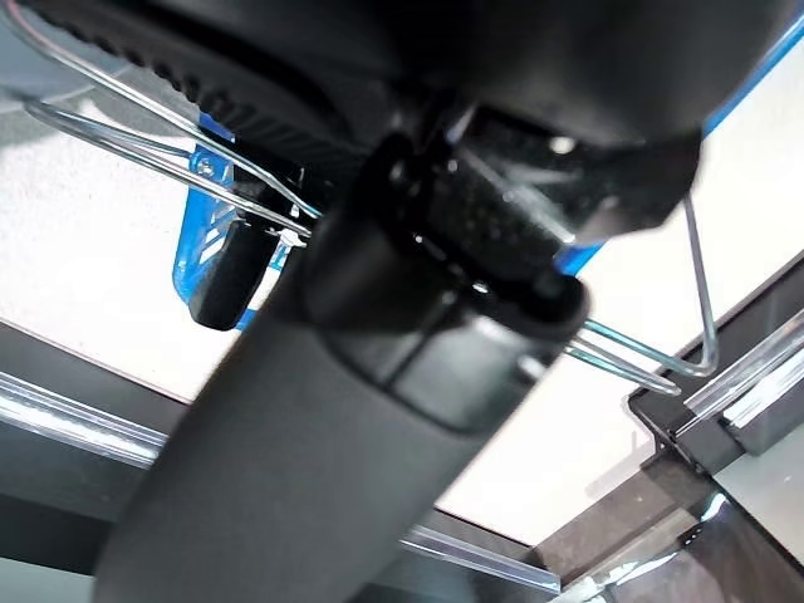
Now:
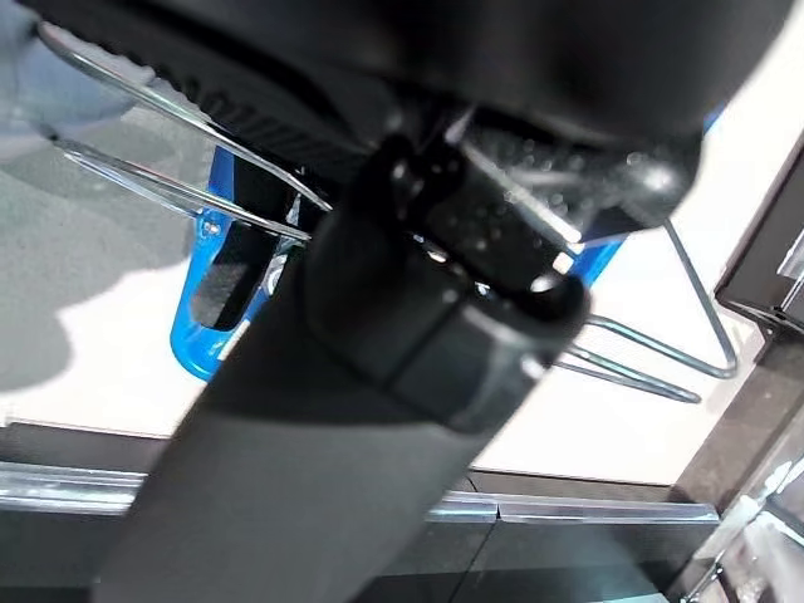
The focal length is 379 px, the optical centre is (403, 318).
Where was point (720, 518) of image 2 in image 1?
[561, 590]
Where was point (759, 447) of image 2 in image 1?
[616, 541]
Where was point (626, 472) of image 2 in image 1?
[498, 524]
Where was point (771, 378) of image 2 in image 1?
[649, 485]
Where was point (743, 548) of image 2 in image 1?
out of view
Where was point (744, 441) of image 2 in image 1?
[606, 531]
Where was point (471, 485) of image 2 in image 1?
hidden
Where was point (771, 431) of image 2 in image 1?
[631, 531]
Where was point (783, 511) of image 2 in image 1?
[615, 602]
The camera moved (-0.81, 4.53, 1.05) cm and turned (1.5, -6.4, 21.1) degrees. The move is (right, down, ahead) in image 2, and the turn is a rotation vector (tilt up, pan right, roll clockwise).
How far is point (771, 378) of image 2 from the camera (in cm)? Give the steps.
Same point in image 1: (649, 485)
Lens distortion: small
With the camera's turn undone = (649, 485) rotated by (-1.5, 6.4, -21.1) degrees = (768, 394)
Shift in y = 394 - 378 = 16 px
Pixels from centre = 394 - 318 = 76 px
Depth = (focal length * move down - pixels from centre * move ahead) / shift = (379 * 4.53 - 76 * 1.05) / 16 = (1716.87 - 79.8) / 16 = 1637.07 / 16 = 102.3 cm
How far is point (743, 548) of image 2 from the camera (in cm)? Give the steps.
Same point in image 1: out of view, so can't triangulate
Estimated depth ≈ 110.0 cm
